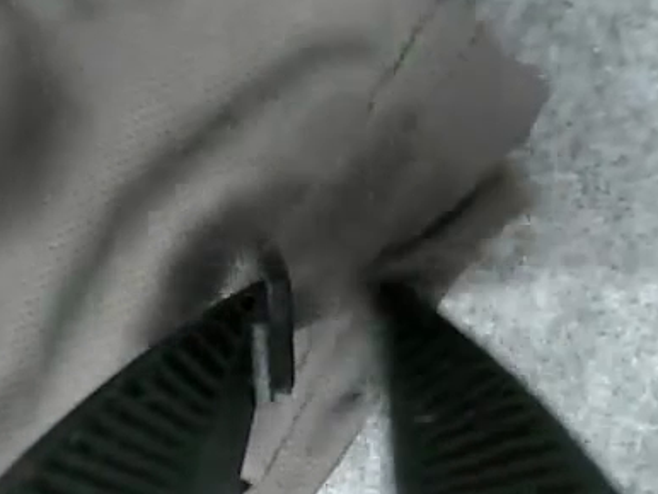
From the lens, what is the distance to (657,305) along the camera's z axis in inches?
5.24

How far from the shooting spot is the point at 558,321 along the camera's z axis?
0.447 feet

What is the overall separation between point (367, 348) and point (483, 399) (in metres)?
0.04

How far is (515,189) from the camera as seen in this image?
12.8cm

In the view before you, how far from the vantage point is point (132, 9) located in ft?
0.40

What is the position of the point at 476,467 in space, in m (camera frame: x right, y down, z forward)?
(0.016, 0.024, 0.089)

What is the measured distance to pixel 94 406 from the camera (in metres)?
0.10

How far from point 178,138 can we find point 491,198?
5.4cm

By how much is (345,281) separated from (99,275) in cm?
4.6

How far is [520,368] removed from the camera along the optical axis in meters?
0.14

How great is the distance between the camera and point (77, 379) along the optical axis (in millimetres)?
151

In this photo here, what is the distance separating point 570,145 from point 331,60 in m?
0.04

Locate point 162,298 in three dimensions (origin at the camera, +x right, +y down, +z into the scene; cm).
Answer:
(-3.0, 0.9, 14.2)

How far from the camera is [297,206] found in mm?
131

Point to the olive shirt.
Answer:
(135, 80)
